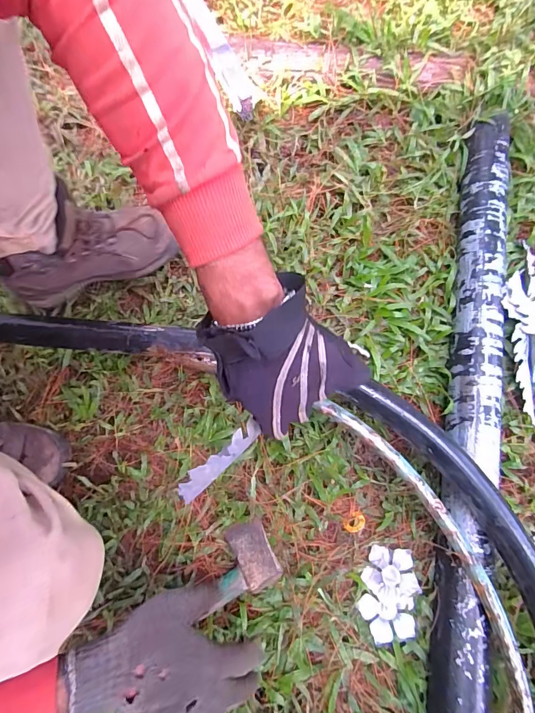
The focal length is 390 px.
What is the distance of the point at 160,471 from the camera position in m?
0.61

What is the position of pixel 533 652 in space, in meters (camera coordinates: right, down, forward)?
(0.362, 0.402, 0.501)

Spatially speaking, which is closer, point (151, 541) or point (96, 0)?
point (96, 0)

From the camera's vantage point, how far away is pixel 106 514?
589 mm

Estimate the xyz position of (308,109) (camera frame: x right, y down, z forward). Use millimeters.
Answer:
(83, -481, 778)

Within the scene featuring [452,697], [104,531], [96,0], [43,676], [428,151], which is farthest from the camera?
[428,151]

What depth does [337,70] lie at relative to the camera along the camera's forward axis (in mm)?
769

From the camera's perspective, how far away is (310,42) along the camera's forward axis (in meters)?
0.80

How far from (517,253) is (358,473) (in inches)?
18.46

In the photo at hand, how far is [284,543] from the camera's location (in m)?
0.56

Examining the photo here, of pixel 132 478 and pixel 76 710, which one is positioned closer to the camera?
pixel 76 710

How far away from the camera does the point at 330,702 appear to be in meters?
0.49

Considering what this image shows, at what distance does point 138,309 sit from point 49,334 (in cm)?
15.3

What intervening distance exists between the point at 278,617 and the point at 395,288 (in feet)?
1.72

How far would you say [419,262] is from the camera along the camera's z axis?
26.59 inches

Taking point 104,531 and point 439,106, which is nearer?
point 104,531

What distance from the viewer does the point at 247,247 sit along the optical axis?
0.914ft

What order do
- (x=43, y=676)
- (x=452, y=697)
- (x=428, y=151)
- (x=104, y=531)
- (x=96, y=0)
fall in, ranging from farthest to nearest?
(x=428, y=151) → (x=104, y=531) → (x=452, y=697) → (x=43, y=676) → (x=96, y=0)

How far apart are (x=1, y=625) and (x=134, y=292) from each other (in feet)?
1.73

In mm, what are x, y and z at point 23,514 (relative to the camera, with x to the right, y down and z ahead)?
(-183, 120, 303)

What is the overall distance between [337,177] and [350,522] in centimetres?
58.9

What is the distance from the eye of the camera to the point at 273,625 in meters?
0.52

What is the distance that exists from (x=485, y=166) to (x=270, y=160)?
1.262ft
